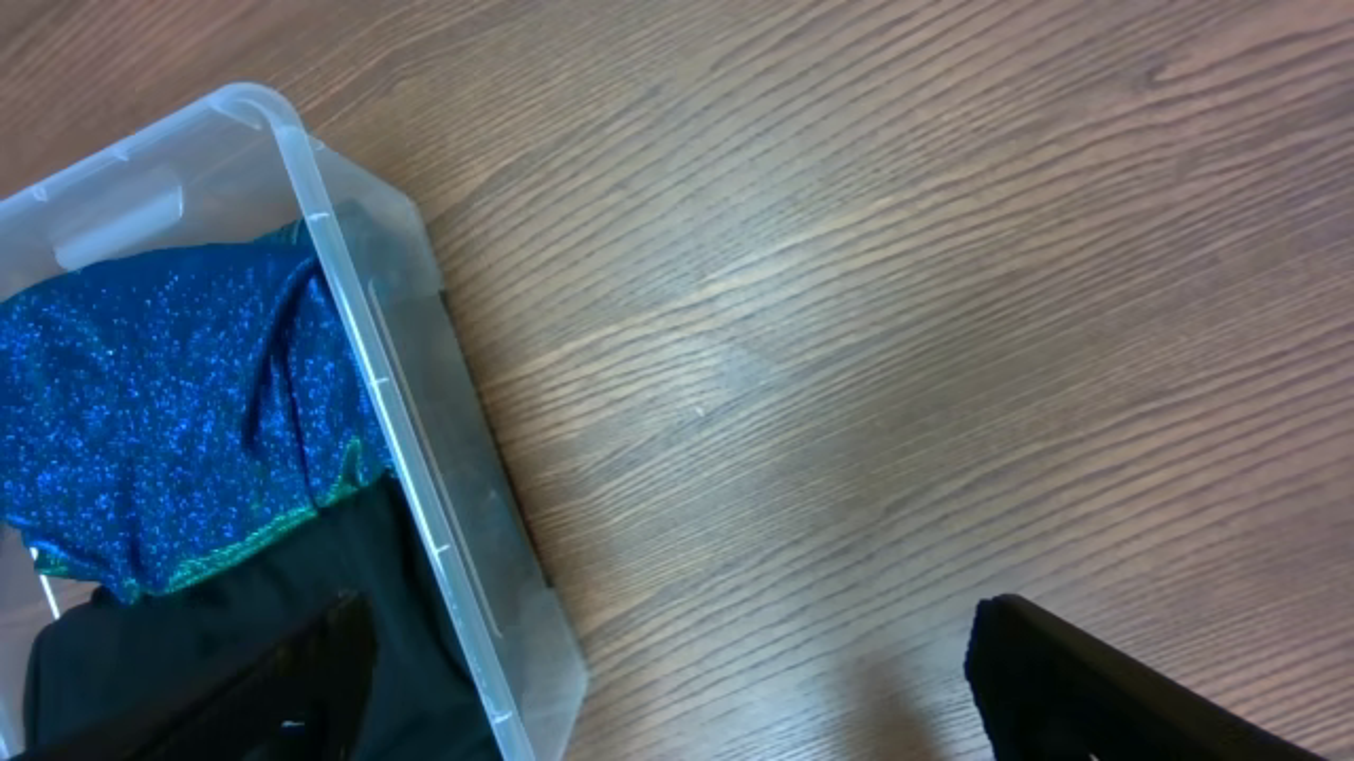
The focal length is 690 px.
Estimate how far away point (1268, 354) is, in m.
0.367
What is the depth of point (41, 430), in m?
0.350
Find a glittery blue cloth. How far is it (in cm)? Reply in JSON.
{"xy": [191, 430], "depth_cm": 34.0}
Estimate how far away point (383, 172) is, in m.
0.448
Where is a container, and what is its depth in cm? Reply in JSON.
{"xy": [223, 172], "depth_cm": 36.2}
